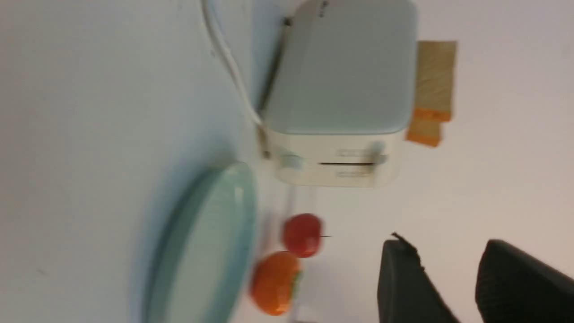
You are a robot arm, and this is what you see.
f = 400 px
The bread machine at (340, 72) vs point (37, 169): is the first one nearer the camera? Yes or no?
No
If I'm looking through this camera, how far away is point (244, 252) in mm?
399 mm.
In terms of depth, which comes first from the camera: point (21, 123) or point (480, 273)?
point (480, 273)
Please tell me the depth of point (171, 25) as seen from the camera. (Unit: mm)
Around 235 mm.
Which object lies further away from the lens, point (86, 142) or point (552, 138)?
Point (552, 138) is deeper.
